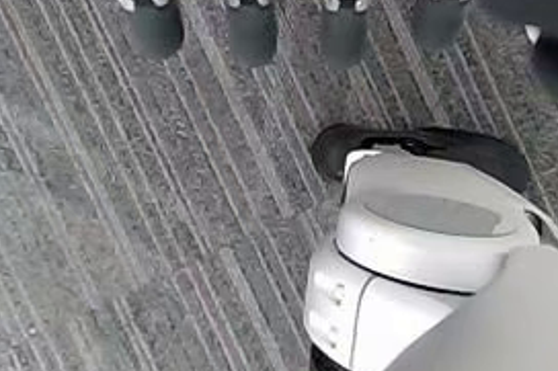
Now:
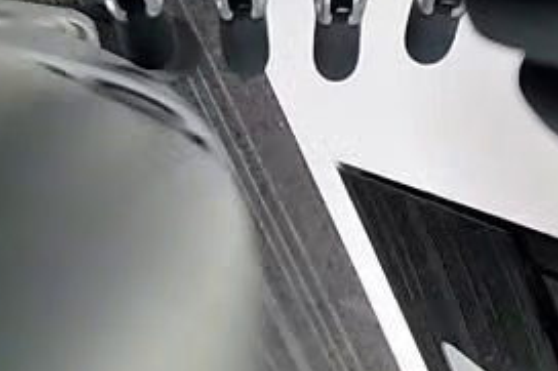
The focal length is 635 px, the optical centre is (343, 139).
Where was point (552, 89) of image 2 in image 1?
on the gripper
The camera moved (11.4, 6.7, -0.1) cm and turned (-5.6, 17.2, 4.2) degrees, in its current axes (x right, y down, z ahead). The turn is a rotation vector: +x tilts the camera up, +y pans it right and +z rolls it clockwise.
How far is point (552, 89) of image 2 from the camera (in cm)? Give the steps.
Same point in image 1: it moves with the camera, so can't triangulate
Depth ≈ 7.7 cm
